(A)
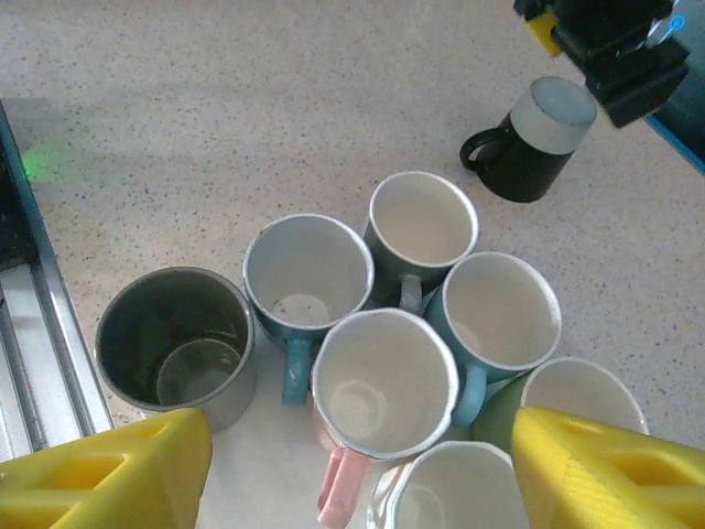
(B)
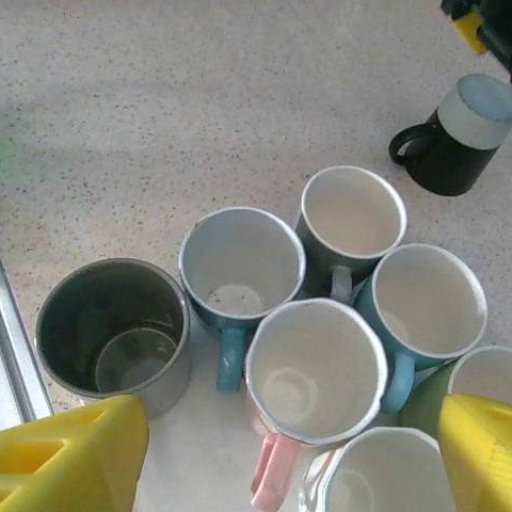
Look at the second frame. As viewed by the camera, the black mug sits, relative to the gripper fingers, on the right.
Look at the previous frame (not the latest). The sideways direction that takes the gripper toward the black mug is right.
